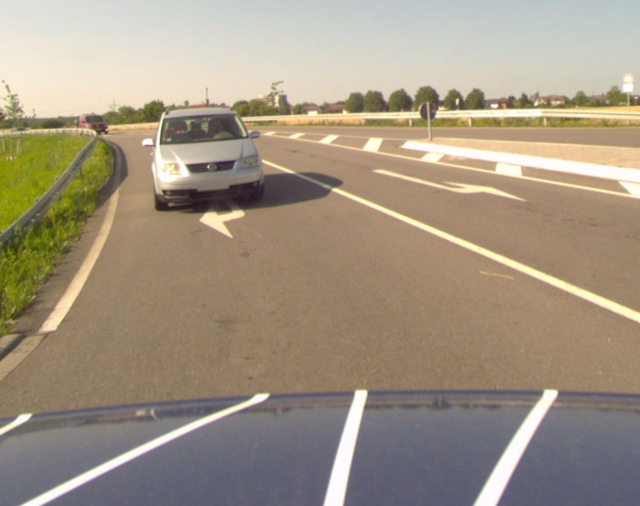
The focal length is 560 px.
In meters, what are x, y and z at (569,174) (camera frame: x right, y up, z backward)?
(4.80, 1.45, -10.37)

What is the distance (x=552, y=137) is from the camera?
18.4 meters

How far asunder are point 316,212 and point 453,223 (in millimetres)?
2325

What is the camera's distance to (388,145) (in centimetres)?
1943

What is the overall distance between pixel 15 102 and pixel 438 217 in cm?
4496

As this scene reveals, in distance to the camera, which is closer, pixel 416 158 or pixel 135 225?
pixel 135 225

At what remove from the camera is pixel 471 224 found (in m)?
7.43

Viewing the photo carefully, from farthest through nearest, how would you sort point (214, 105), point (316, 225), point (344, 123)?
point (214, 105) → point (344, 123) → point (316, 225)

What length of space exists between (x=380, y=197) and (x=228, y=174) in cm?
269

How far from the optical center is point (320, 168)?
14452 millimetres

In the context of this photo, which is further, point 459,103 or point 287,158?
point 459,103

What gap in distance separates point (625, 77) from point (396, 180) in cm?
2715

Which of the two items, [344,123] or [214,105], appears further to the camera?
[214,105]

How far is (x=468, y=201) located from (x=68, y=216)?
651cm

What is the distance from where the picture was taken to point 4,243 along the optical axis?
7247 millimetres

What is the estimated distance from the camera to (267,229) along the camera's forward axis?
7993 mm

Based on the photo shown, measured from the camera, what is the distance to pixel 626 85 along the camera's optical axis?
31.1m

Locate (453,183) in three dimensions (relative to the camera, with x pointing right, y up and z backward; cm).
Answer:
(259, 131, -1066)

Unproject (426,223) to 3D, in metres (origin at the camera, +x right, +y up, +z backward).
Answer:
(1.48, 0.40, -7.68)

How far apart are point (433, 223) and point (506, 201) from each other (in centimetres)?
178

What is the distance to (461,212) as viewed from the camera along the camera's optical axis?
814 cm

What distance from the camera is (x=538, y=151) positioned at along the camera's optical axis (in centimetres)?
1332

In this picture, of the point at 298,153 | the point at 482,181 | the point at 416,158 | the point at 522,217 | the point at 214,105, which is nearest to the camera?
the point at 522,217
